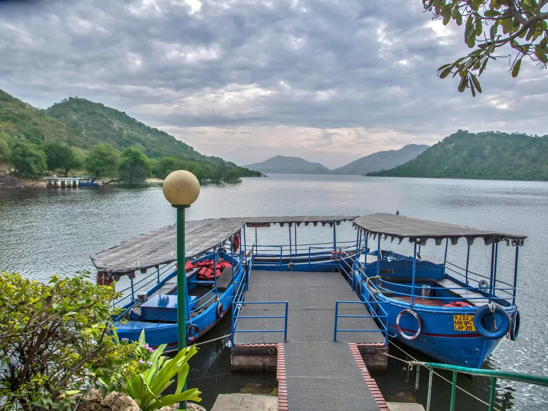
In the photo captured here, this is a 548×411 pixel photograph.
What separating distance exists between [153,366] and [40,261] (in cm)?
2167

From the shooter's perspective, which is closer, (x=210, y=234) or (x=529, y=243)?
(x=210, y=234)

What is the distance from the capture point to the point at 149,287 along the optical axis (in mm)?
18788

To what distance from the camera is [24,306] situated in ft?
11.0

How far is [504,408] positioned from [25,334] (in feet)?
37.8

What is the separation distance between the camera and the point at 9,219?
35914 millimetres

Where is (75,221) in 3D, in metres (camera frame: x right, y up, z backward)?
(-20.39, -1.61, -37.21)

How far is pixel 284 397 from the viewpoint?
717 centimetres

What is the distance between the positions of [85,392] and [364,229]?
10502 millimetres

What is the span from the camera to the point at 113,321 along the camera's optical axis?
4.01 m

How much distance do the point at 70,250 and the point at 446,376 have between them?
2473 centimetres

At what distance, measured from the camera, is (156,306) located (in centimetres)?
1106

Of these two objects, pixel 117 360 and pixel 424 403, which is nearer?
pixel 117 360

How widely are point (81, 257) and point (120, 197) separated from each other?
41312 millimetres

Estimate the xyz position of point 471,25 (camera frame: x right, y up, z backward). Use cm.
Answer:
(195, 178, -343)

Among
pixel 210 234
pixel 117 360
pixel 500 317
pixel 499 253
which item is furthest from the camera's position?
pixel 499 253

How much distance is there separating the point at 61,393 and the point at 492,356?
13.2 m

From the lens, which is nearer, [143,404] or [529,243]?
[143,404]

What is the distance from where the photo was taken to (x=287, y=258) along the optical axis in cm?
1747

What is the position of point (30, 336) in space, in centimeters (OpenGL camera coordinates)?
(-240, -130, -359)

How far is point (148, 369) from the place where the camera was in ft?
15.8

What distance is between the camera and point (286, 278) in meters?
15.1

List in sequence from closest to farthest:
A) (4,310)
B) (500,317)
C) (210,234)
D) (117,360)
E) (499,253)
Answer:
(4,310) → (117,360) → (500,317) → (210,234) → (499,253)
